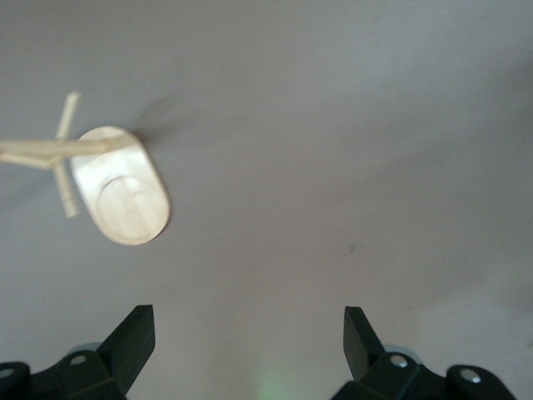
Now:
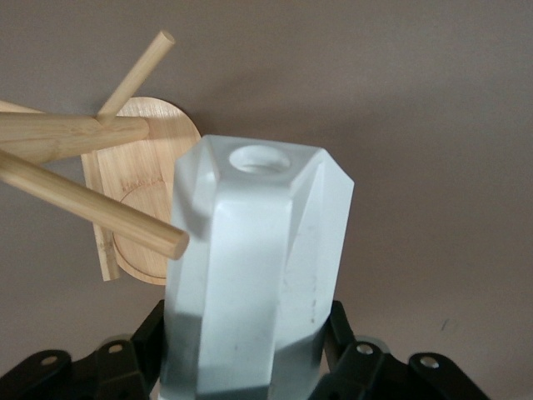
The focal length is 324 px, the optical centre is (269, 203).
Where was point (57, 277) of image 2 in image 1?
[75, 250]
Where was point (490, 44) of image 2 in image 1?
[318, 39]
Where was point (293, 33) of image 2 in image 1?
[182, 67]
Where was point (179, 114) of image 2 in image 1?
[123, 133]
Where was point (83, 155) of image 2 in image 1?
[53, 158]
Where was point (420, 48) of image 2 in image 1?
[269, 54]
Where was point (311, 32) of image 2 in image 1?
[192, 63]
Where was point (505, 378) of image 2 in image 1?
[420, 284]
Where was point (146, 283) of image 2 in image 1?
[129, 246]
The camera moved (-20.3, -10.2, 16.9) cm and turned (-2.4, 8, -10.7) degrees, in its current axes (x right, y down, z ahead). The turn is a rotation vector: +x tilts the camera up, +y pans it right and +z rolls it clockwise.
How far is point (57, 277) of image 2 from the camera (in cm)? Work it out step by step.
In image 1: (75, 250)
Lens distortion: small
Without the rotation = (75, 250) rotated by (2.4, -8, 10.7) degrees = (4, 195)
Disparity in y = 195 - 277 = -82 px
Pixels from centre = 195 - 203 = -8 px
Depth = (focal length * move down - pixels from centre * move ahead) / disparity = (324 * (-10.2) - (-8) * 16.9) / (-82) = (-3304.8 - (-135.2)) / (-82) = -3169.6 / (-82) = 38.7 cm
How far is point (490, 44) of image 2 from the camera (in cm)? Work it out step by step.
In image 1: (318, 39)
Lens distortion: small
Without the rotation = (318, 39) rotated by (2.4, -8, 10.7) degrees = (304, 33)
Disparity in x = 304 - 490 = -186 px
Pixels from centre = 304 - 269 = 35 px
Depth = (focal length * move right - pixels from centre * move ahead) / disparity = (324 * (-20.3) - 35 * 16.9) / (-186) = (-6577.2 - 591.5) / (-186) = -7168.7 / (-186) = 38.5 cm
